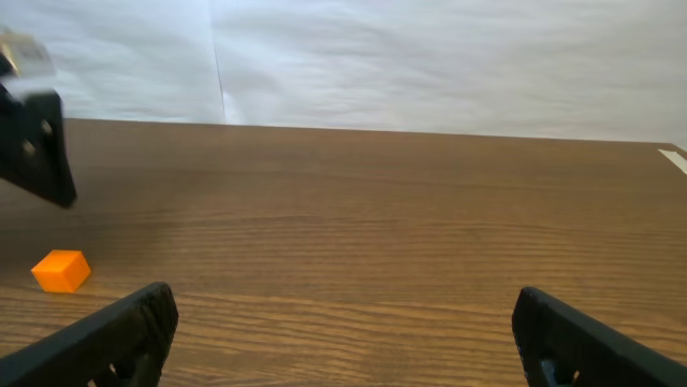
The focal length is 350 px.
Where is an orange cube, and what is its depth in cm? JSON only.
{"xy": [61, 270], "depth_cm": 29.9}
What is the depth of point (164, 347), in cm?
9.3
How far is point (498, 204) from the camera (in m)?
0.45
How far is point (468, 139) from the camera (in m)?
0.61
